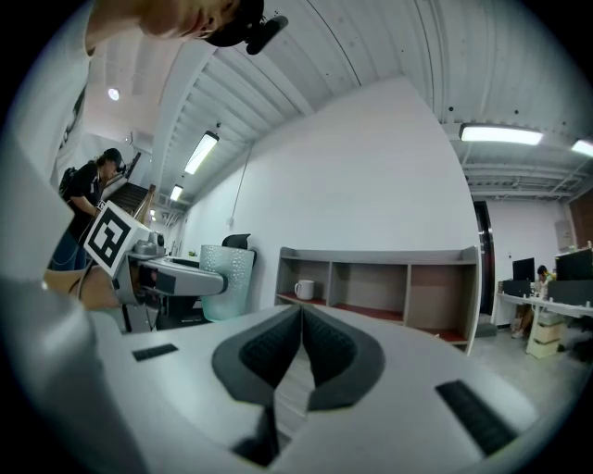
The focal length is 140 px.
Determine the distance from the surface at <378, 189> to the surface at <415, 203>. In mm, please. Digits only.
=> 199
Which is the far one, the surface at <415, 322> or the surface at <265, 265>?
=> surface at <265, 265>
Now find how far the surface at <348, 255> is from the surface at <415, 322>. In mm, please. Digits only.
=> 425
